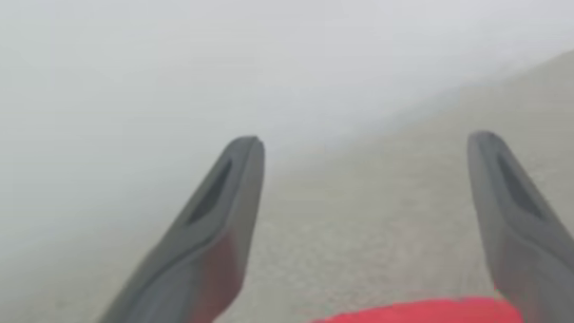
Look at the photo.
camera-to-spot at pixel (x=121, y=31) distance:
18.1 inches
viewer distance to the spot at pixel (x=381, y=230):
13.5 inches
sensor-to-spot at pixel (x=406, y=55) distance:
22.6 inches
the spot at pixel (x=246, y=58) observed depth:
20.0 inches
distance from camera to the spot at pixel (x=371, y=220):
13.9 inches
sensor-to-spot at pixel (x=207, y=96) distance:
20.2 inches
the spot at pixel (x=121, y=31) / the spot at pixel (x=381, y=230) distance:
11.0 inches
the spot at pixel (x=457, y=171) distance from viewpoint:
14.8 inches
